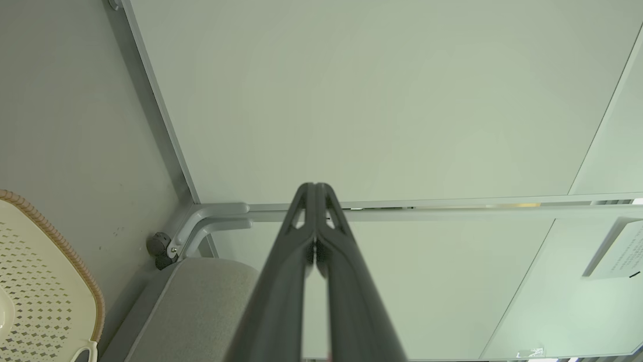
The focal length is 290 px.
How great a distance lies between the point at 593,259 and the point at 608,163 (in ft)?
1.43

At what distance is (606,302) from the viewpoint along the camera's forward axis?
1188 mm

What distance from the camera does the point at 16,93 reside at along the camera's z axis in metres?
0.42

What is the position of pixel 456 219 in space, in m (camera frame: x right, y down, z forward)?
(0.432, 0.124, 0.940)

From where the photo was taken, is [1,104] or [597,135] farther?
[597,135]

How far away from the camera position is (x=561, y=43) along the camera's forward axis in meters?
0.63

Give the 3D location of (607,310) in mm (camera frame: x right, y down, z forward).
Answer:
(1222, 555, 1221)

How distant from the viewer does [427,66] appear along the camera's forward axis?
67.1 centimetres

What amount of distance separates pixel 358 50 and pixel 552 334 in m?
1.55

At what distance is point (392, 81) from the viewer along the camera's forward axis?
2.272 feet

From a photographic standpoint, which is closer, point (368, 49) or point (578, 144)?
point (368, 49)

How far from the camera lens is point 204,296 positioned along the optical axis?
63.6 centimetres

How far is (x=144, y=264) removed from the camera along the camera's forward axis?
74.1 cm

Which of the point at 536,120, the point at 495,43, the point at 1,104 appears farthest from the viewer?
the point at 536,120

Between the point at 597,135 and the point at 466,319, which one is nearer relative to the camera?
the point at 597,135

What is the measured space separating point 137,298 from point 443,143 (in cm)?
90.4

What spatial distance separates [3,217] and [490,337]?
1.70m

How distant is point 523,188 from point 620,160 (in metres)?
0.26

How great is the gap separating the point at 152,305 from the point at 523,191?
104.5 cm

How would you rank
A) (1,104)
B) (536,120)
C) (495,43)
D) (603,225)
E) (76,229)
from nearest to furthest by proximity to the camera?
(1,104), (76,229), (495,43), (536,120), (603,225)

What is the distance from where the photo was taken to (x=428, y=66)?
26.40 inches

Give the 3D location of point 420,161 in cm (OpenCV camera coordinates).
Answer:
(27.7, -5.6, 81.9)

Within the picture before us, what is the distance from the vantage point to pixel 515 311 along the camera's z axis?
3.997 ft
